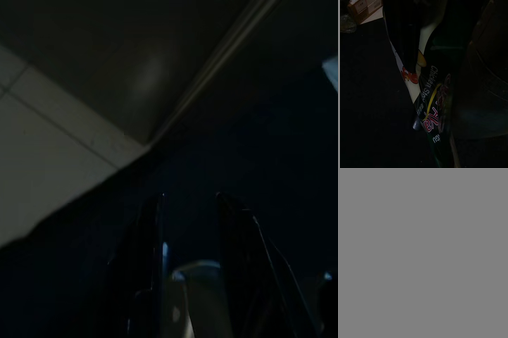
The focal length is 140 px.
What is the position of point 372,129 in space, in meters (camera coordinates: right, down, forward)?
(-0.228, 0.200, 0.610)

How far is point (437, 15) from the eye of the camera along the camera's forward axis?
0.268 feet

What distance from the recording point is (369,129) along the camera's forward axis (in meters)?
0.61

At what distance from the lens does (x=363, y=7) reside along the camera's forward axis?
1.911ft

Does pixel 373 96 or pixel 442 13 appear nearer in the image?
pixel 442 13

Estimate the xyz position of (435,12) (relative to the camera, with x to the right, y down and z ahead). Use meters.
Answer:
(0.006, -0.041, 0.081)

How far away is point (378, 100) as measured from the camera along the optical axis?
60.2 cm

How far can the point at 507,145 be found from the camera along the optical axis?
638mm

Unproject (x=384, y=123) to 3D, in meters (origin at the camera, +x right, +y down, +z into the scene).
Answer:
(-0.176, 0.174, 0.611)

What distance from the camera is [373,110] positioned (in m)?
0.60

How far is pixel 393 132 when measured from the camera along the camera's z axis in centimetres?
61.3

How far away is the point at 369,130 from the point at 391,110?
132 mm

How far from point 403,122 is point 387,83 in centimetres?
18.3

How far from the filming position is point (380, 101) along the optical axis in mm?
603

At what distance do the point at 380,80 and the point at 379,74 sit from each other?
28mm

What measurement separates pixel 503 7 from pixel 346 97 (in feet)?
2.08

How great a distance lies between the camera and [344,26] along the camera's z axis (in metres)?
0.57

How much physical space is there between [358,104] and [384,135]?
17.6cm

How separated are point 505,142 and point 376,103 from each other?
0.58m
